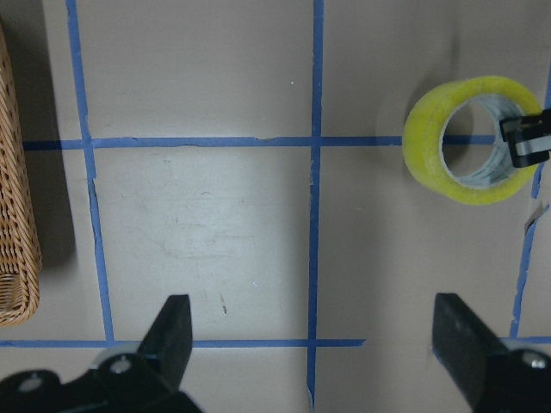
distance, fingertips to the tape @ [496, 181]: 0.29 m
